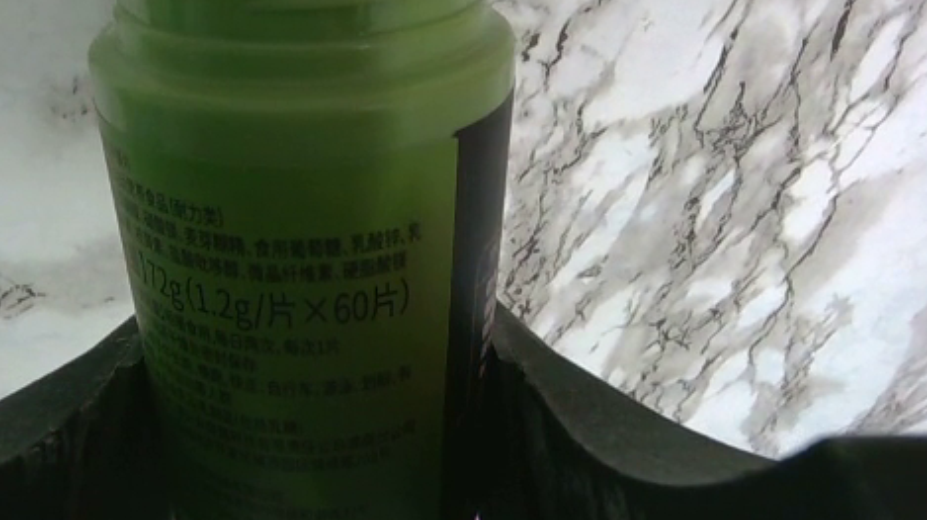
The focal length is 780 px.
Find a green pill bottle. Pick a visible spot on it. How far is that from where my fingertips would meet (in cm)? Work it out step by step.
Where the fingertips would meet: at (329, 297), depth ≈ 14.9 cm
Green pill bottle: at (305, 70), depth ≈ 7.2 cm
Ahead = object depth - fingertip depth = 7.2 - 14.9 = -7.7 cm
Right of the fingertips ≈ 0.1 cm
Down from the fingertips ≈ -3.1 cm
Straight-line distance = sqrt(ahead^2 + right^2 + down^2) = sqrt((-7.7)^2 + 0.1^2 + (-3.1)^2) = 8.3 cm
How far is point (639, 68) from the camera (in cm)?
17.0
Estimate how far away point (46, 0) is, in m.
0.135
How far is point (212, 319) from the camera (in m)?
0.085
